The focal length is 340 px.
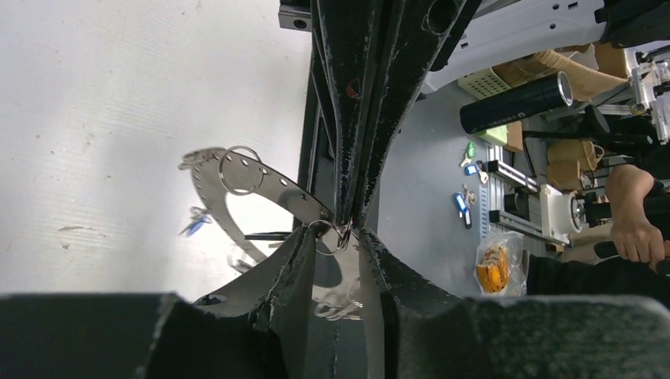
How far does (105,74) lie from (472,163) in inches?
27.75

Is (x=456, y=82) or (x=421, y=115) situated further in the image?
(x=456, y=82)

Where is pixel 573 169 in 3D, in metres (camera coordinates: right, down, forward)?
(2.364, -0.235, 3.433)

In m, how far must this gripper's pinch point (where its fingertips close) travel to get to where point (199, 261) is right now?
0.28

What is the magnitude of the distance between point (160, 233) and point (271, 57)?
275 mm

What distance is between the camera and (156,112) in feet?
1.20

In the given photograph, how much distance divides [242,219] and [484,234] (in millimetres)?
585

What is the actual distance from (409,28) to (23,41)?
1.236ft

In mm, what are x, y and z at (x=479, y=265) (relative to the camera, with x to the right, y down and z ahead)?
(302, 158, 738)

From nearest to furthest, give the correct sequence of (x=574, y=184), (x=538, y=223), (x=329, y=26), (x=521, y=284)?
1. (x=329, y=26)
2. (x=521, y=284)
3. (x=538, y=223)
4. (x=574, y=184)

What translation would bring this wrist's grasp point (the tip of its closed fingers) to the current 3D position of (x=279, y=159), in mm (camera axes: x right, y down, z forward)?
(-79, -63, 309)

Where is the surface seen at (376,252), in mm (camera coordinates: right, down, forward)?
(12, 19, 109)

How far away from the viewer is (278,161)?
0.46 metres

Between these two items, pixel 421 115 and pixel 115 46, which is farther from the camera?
pixel 421 115

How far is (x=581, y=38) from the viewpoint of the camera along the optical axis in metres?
0.36

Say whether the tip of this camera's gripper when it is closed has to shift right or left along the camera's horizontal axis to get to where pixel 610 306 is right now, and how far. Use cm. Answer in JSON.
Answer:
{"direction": "right", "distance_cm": 2.8}

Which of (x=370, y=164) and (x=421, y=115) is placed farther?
(x=421, y=115)

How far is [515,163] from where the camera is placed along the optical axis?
301.6 centimetres

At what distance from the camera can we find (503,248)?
30.00 inches

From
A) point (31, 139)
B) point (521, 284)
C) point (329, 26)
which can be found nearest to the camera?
point (329, 26)

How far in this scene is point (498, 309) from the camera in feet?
0.11

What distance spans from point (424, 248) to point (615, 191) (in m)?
0.65

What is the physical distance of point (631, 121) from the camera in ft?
10.23

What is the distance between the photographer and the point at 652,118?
3.02m

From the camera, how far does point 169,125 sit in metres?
0.37

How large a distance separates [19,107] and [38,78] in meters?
0.03

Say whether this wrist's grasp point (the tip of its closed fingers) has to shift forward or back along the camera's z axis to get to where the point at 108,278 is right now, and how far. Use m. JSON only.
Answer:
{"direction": "forward", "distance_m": 0.170}
